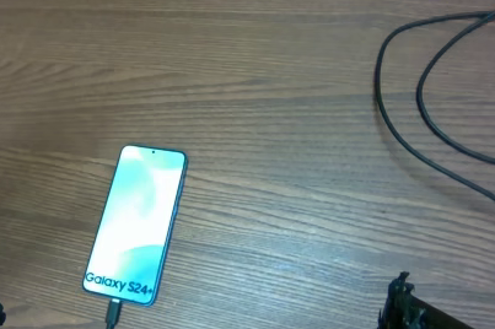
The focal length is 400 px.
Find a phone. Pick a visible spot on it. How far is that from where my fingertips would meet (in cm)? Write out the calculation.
Where the fingertips would meet: pixel (188, 310), depth ≈ 9.5 cm
Phone: pixel (141, 201), depth ≈ 41.0 cm
Ahead = object depth − fingertip depth = 41.0 − 9.5 = 31.5 cm
Right of the fingertips ≈ -4.8 cm
Down from the fingertips ≈ 0.4 cm
Distance = √(ahead² + right² + down²) = √(31.5² + (-4.8)² + 0.4²) = 31.9 cm
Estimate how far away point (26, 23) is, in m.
0.544
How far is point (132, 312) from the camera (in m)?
0.378
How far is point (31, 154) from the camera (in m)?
0.463
